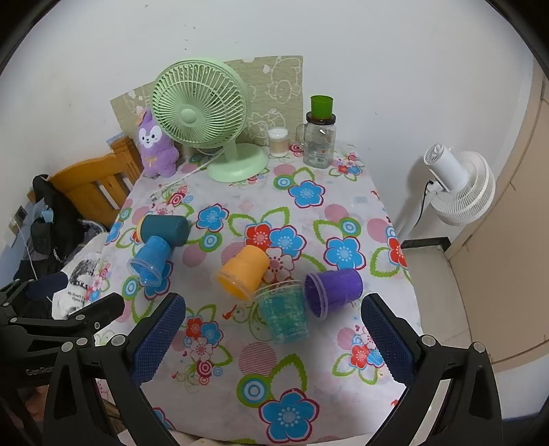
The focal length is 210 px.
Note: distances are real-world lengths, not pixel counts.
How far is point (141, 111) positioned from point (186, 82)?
34.8 cm

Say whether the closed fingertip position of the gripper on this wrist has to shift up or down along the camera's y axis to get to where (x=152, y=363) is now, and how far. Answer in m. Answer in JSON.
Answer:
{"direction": "down", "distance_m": 0.019}

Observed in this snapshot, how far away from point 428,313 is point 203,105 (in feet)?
4.577

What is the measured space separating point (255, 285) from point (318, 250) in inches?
5.64

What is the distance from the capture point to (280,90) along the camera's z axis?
1.593ft

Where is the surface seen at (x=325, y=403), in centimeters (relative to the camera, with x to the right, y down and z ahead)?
(7.8, 24.8, 22.9)

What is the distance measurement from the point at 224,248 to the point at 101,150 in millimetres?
677

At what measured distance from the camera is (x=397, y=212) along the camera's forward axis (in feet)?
2.892

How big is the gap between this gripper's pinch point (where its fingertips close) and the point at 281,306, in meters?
0.153

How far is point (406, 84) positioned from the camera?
42.2cm

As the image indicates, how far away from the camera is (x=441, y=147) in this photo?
45.3 cm

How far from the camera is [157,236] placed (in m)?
0.382

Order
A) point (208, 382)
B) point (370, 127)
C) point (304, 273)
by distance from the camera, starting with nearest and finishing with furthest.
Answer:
point (208, 382), point (304, 273), point (370, 127)

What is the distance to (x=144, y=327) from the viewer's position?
7.3 centimetres

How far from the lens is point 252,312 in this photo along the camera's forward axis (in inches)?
12.93

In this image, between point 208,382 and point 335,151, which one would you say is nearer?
point 208,382

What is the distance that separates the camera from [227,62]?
0.411m

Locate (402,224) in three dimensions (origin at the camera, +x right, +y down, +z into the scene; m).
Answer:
(0.671, -0.053, 0.948)

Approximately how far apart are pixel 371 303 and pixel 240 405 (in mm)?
278

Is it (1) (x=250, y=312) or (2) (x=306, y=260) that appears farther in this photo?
(2) (x=306, y=260)

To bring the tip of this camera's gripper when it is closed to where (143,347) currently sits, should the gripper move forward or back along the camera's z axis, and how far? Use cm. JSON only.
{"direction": "back", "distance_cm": 6.5}

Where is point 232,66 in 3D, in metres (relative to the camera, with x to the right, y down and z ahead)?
(-0.107, -0.446, 0.419)

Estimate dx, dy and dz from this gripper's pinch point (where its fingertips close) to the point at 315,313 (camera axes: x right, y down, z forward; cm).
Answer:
(6.5, 8.6, 17.8)

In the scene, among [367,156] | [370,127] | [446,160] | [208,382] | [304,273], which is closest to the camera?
[208,382]

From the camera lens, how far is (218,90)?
11.80 inches

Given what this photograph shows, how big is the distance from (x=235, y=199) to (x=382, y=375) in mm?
468

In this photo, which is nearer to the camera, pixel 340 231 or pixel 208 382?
pixel 208 382
